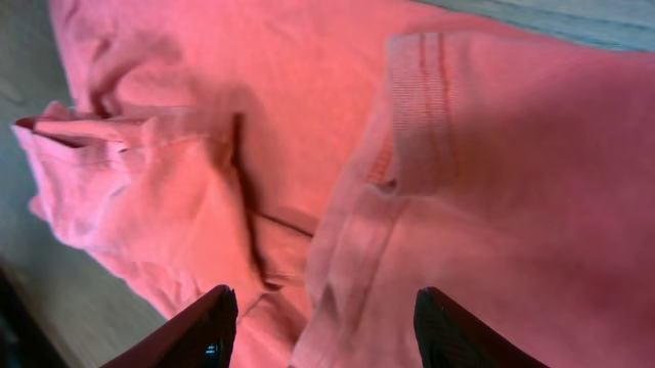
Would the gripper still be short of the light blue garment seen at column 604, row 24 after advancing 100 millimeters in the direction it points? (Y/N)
N
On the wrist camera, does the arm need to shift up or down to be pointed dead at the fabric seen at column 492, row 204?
Up
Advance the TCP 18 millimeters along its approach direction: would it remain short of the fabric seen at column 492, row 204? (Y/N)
Y
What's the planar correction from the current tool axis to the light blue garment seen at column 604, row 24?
Right: 95 millimeters / up: 74 millimeters
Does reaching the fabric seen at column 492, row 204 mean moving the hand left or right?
Right
